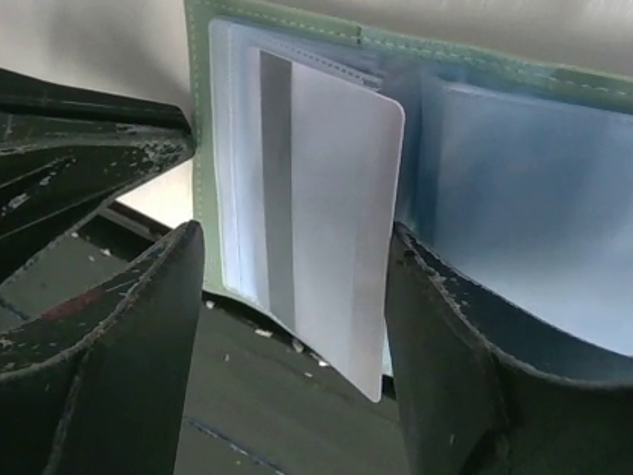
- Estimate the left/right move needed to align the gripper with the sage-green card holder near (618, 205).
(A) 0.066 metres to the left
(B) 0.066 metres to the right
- B
